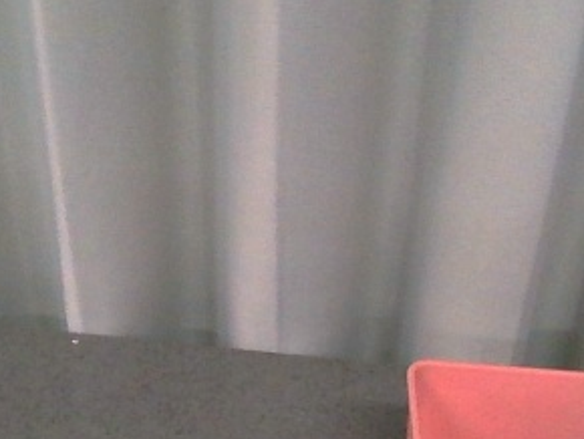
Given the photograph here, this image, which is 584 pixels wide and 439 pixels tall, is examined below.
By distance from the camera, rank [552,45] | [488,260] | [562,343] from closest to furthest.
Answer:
[552,45] → [488,260] → [562,343]

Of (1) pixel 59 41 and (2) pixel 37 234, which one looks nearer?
(1) pixel 59 41

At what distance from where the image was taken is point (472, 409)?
488mm

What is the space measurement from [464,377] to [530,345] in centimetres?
20.9

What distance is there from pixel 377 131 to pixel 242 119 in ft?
0.322

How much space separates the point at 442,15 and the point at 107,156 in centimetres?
25.8

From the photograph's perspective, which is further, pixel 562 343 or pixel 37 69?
pixel 562 343

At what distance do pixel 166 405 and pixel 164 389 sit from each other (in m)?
0.020

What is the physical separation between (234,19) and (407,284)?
0.806ft

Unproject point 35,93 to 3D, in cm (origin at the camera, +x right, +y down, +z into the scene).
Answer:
(-18.3, -8.9, 57.7)

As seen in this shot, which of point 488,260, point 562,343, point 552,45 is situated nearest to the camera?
point 552,45

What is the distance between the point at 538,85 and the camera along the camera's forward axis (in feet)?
1.789

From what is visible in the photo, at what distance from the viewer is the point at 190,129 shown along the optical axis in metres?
0.607

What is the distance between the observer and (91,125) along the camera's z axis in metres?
0.587

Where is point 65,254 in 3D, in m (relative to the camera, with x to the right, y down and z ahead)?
(-0.179, 0.028, 0.630)

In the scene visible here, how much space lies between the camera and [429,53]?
561 millimetres

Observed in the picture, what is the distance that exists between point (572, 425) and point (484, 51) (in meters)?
0.248

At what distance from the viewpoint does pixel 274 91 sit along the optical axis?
558 mm

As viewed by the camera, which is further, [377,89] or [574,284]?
[574,284]

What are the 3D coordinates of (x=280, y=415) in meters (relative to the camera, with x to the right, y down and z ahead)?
(-0.008, 0.144, 0.579)

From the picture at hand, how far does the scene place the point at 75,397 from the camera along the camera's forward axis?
1.937 feet

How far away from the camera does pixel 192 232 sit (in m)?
0.648

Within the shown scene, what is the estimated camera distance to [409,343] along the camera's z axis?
0.657 metres
